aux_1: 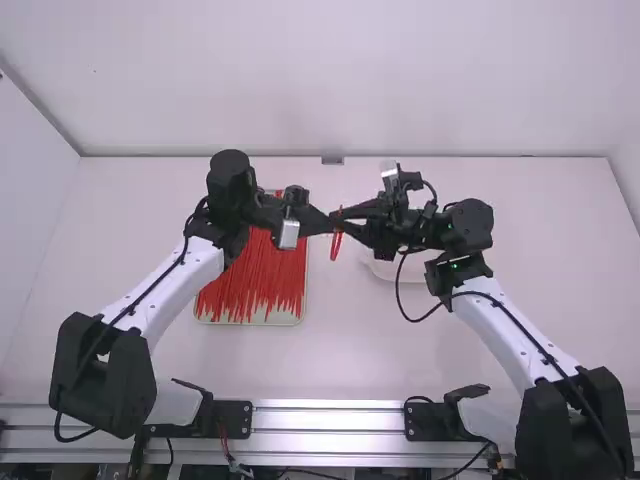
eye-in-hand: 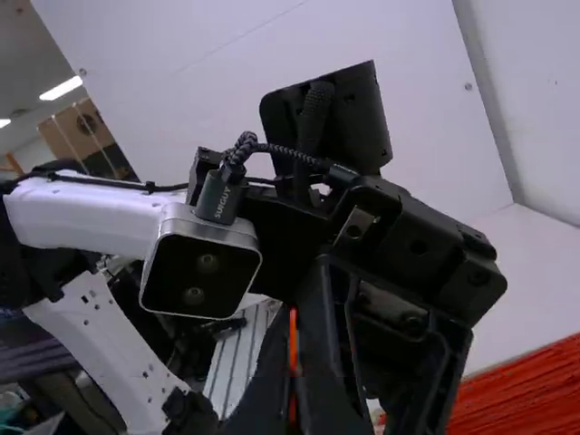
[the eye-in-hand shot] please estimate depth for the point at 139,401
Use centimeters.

37.5

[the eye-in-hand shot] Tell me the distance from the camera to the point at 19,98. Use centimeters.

392.1

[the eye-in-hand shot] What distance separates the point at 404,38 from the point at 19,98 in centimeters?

466.2

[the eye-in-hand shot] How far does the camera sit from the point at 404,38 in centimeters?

74.7

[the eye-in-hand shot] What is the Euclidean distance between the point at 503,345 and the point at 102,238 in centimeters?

54.4

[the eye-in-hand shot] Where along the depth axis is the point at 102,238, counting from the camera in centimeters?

28.1

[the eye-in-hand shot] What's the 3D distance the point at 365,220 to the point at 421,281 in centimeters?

3.2

